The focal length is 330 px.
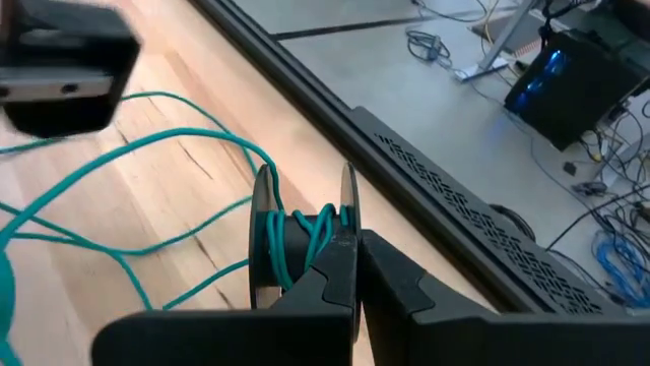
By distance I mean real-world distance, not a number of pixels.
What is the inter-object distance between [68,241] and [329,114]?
0.183 metres

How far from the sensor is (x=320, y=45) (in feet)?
6.352

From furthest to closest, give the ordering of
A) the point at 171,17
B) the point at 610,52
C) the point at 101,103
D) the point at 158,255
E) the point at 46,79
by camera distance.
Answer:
the point at 610,52 → the point at 171,17 → the point at 158,255 → the point at 101,103 → the point at 46,79

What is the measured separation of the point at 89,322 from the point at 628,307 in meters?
1.712

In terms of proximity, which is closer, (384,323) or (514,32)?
(384,323)

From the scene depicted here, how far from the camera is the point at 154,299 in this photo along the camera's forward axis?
15.6cm

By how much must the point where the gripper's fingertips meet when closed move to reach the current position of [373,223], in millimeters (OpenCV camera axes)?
(21, 7, 111)

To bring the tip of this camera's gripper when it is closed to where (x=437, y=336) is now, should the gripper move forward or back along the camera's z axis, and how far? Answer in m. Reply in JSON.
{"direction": "back", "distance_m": 0.060}

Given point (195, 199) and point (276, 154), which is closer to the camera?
point (195, 199)

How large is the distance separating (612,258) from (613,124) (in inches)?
40.12

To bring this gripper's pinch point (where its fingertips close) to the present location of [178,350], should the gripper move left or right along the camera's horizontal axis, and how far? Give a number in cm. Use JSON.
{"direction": "left", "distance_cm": 2.7}

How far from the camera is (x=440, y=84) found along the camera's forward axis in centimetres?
202.5

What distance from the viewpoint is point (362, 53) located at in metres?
2.013

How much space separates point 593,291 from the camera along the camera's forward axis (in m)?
0.480

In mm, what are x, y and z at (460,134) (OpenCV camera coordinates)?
(711, -265, 1734)

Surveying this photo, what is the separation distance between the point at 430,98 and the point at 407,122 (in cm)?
33.7

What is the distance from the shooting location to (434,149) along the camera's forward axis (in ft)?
5.212

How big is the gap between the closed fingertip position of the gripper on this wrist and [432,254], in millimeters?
124

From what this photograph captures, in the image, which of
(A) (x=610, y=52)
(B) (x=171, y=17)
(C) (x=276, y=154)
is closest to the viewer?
(C) (x=276, y=154)

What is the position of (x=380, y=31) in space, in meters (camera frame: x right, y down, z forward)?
(0.379, -1.085, 2.305)

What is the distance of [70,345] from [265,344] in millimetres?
152

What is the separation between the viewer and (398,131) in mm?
1606

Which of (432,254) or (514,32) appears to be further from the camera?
(514,32)

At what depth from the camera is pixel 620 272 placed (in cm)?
135.5

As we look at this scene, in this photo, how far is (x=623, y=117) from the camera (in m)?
1.961

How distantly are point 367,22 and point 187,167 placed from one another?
2436 millimetres

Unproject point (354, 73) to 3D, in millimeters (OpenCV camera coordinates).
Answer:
(159, -624, 1842)
